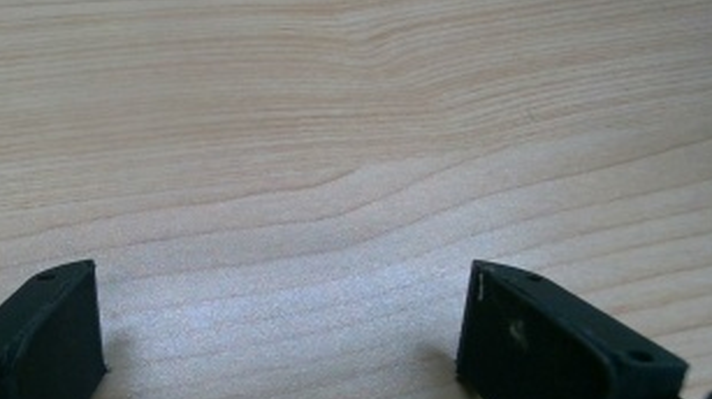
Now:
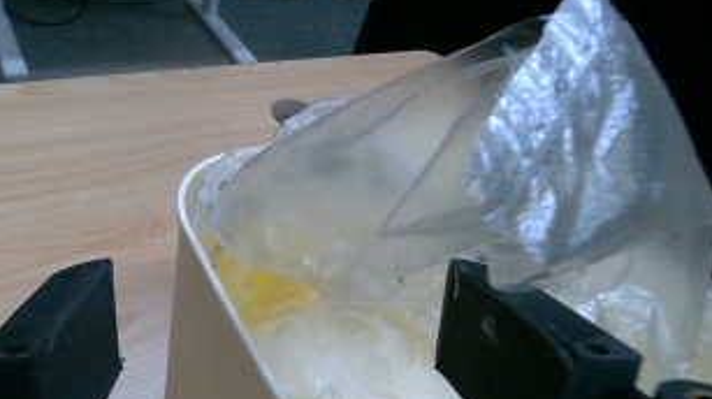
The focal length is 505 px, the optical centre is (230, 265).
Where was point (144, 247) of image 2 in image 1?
out of view
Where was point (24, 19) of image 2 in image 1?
out of view
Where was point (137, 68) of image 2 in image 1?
out of view
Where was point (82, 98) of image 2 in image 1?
out of view
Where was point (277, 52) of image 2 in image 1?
out of view
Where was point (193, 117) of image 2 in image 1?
out of view
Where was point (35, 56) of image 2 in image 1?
out of view
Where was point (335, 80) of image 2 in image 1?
out of view
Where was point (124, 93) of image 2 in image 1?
out of view
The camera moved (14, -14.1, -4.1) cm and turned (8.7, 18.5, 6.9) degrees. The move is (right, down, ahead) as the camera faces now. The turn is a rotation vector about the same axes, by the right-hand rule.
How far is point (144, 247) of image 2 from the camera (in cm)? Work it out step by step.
Match in image 1: out of view, so can't triangulate
Depth ≈ 32.1 cm
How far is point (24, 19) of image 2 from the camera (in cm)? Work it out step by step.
Match in image 1: out of view, so can't triangulate
Depth ≈ 164.4 cm
